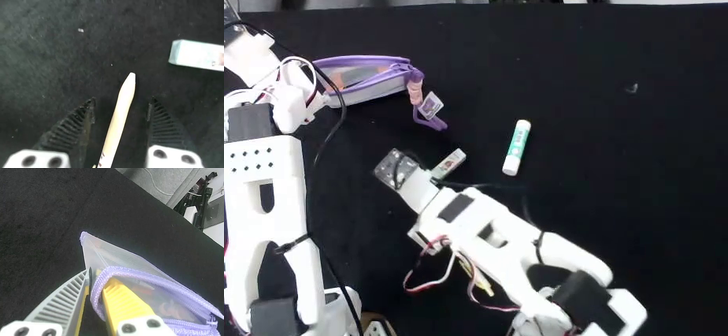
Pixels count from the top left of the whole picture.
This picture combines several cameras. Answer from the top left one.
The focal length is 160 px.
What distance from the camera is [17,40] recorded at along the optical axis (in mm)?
132

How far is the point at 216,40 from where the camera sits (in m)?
0.124

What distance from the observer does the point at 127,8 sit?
0.401 feet

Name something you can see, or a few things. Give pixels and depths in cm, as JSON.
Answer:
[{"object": "slim white pen", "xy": [127, 85], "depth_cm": 12.7}, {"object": "pale blue-green eraser", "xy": [196, 55], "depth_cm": 11.5}]

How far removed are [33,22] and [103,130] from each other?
108 millimetres

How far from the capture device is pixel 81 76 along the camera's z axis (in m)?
0.132

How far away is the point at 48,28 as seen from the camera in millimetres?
129

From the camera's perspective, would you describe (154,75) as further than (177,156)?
Yes

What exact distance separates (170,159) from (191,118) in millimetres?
74

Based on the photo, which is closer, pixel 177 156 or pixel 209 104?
pixel 177 156

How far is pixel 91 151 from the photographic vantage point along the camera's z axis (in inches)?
5.74

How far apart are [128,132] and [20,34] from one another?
0.123 m

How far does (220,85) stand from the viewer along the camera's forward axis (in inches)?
5.12

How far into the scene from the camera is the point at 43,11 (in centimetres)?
12.7

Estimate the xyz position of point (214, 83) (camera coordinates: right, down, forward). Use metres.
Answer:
(0.085, 0.001, 0.130)

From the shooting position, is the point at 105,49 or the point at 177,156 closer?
the point at 177,156

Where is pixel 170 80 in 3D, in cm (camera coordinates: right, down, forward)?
(4.9, -0.1, 13.1)

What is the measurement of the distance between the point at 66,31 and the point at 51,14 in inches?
0.69
